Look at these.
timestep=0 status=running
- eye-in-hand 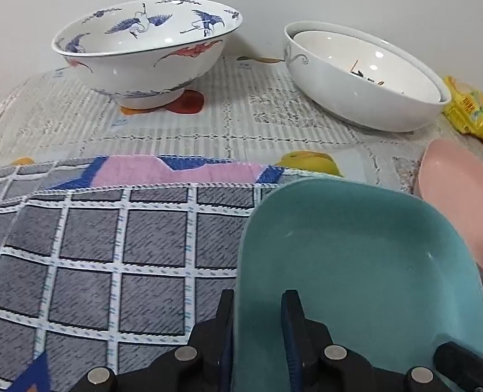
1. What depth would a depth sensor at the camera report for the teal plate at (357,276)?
approx. 14.2 cm
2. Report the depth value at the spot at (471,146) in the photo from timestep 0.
approx. 30.9 cm
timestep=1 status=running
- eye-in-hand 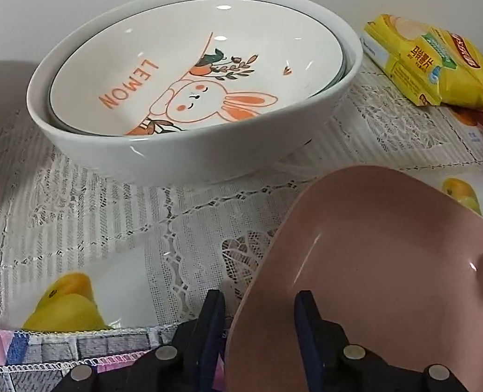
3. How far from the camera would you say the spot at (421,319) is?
approx. 10.9 cm
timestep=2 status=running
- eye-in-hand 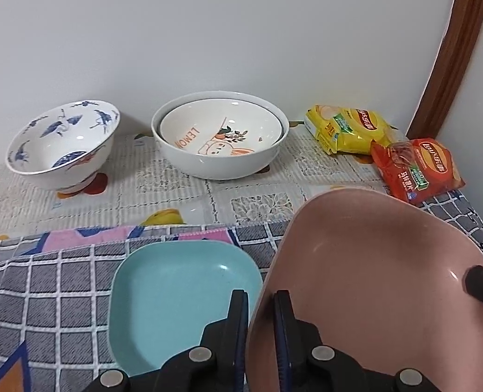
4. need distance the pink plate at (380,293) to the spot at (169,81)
approx. 43.9 cm
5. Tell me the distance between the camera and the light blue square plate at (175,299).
approx. 26.0 cm
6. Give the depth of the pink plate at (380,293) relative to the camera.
approx. 13.6 cm
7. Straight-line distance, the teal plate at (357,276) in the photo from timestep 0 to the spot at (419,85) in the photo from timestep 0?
approx. 28.2 cm
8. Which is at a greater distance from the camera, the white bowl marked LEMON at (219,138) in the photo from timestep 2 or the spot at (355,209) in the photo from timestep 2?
the white bowl marked LEMON at (219,138) in the photo from timestep 2
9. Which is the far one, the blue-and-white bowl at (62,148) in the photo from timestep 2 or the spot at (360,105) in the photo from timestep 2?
the spot at (360,105) in the photo from timestep 2
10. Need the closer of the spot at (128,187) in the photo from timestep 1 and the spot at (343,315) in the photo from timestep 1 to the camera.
the spot at (343,315) in the photo from timestep 1
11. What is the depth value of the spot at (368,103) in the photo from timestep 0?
approx. 22.1 cm
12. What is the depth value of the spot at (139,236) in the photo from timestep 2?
approx. 30.8 cm
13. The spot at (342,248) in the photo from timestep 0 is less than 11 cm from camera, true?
no
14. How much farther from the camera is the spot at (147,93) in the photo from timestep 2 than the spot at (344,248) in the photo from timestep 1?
31.8 cm
